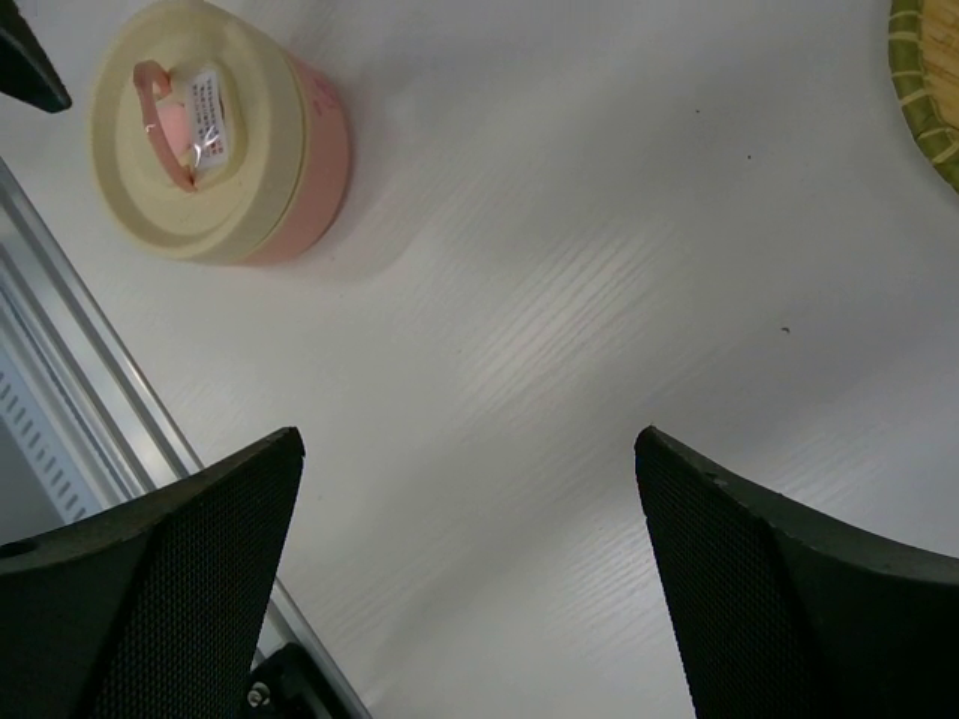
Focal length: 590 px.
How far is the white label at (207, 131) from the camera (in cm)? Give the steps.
Real size ≈ 4.2 cm
Opposite edges: (200, 72), (212, 167)
Size in pixels = √((212 − 200)² + (167 − 72)²) = 96 px
Depth = focal length × real size ÷ size in pixels = 590 × 4.2 ÷ 96 = 25.8 cm
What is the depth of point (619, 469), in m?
0.265
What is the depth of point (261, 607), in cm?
12.3
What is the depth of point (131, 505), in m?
0.097
